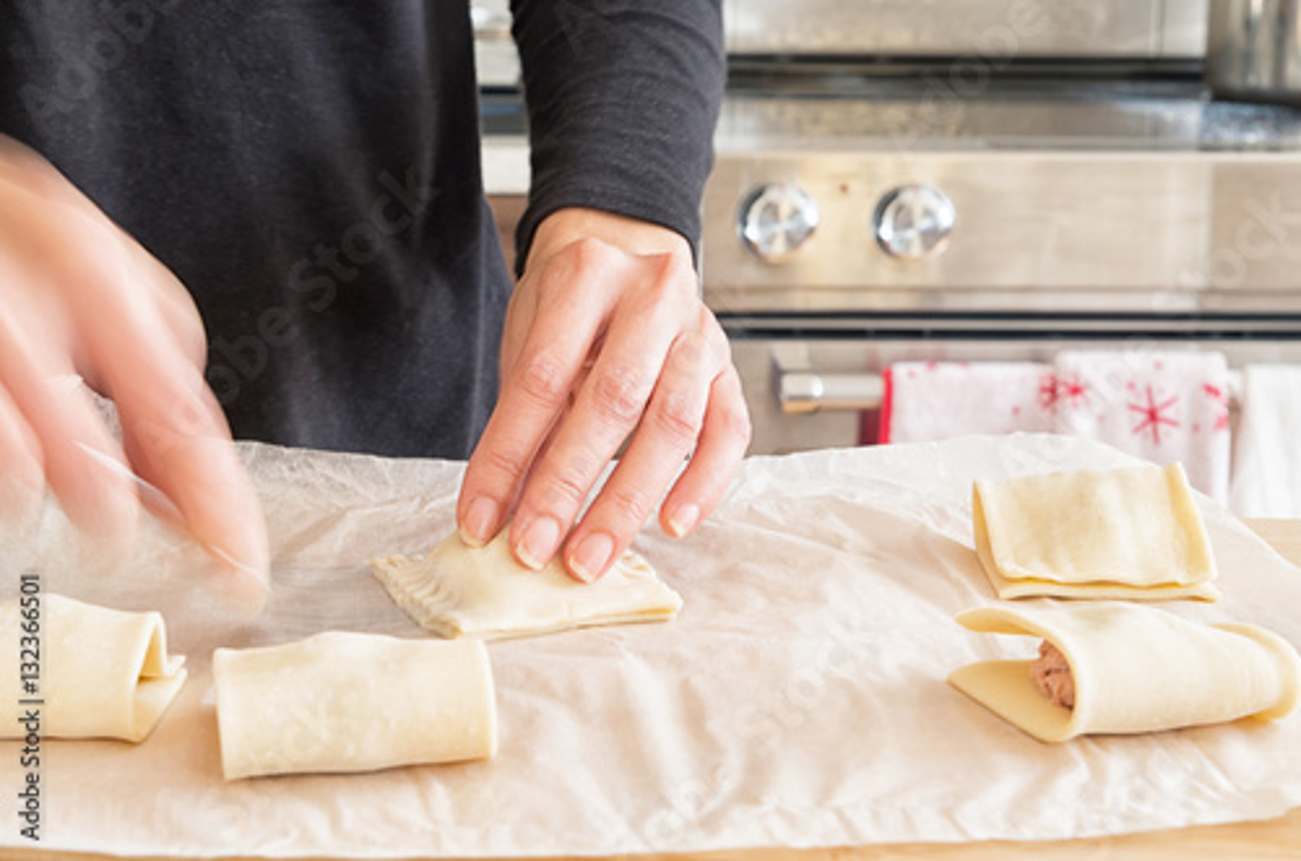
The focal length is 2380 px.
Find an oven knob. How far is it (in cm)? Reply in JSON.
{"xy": [914, 222], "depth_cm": 162.7}
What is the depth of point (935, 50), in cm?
188.3
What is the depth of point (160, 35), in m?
1.278
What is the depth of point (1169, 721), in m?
1.057
